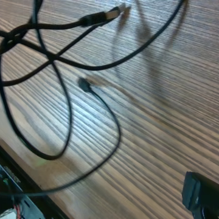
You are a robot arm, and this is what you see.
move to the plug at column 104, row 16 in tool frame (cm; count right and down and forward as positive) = (+1.0, -7.3, +13.1)
